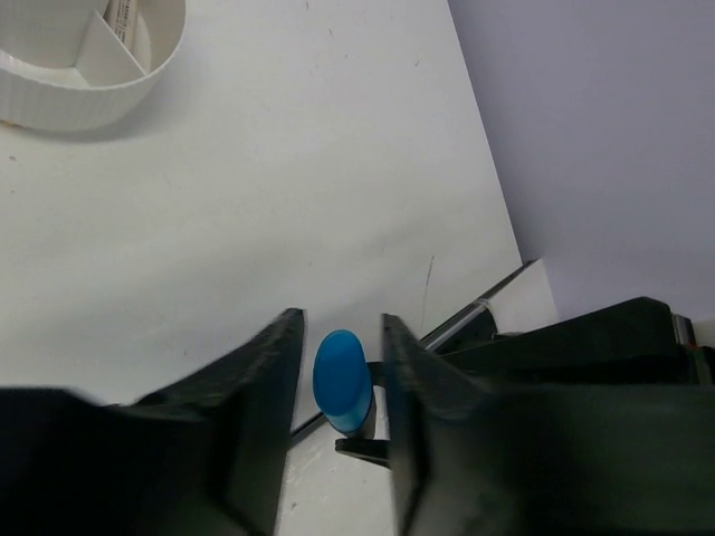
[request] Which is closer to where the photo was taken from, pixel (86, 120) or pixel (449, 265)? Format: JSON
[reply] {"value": "pixel (86, 120)"}
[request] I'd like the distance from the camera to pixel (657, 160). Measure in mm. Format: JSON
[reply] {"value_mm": 579}
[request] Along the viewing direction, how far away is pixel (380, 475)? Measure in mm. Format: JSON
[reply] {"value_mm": 462}
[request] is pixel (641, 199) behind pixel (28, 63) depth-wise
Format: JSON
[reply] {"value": true}
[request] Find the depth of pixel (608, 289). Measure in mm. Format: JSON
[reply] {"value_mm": 683}
